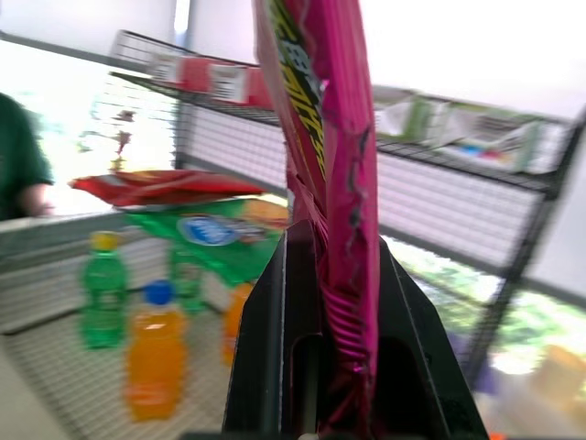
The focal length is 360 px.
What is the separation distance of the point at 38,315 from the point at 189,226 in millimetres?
331

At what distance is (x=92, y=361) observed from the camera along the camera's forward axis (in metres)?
0.449

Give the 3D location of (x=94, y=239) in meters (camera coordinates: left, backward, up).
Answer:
(0.238, -0.440, -0.026)

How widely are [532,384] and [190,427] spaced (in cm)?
45.1

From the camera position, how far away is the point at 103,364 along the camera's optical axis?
1.475 feet

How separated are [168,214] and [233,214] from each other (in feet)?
0.238

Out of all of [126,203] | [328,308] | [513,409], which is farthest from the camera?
[513,409]

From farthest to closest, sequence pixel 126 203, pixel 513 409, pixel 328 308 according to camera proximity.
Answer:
1. pixel 513 409
2. pixel 126 203
3. pixel 328 308

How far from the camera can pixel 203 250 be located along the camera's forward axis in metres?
0.310

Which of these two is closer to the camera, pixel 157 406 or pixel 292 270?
pixel 292 270

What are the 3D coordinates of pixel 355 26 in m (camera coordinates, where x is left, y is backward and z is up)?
(-0.011, -0.060, 0.032)

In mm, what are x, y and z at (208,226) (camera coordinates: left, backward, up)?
(76, -341, -7)

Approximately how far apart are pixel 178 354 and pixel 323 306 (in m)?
0.368

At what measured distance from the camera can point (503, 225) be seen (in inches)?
24.95

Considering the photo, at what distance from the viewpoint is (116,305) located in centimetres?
45.8

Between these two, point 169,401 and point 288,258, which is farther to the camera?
point 169,401

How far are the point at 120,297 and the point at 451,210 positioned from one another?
0.579m

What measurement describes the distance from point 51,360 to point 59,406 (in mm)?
76

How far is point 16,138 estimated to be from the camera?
2.835 feet

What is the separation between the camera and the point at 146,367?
36.8 cm

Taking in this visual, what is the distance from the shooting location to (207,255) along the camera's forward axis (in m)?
0.305

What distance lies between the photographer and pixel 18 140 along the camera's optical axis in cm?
87.0
